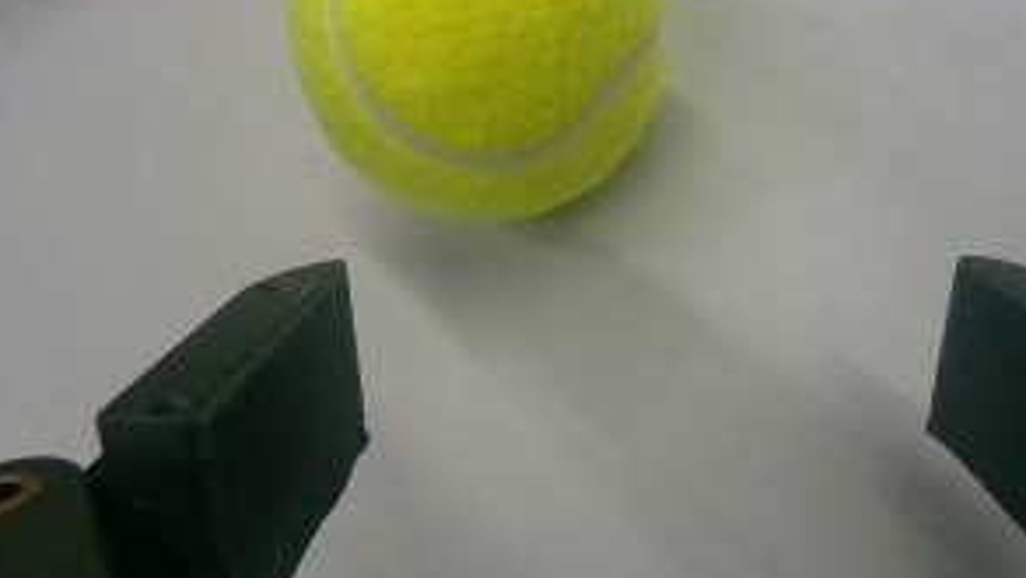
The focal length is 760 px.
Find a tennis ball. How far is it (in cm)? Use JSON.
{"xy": [477, 1], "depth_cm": 10.7}
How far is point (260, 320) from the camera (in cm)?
8.1
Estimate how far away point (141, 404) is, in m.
0.065
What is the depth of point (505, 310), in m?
0.152
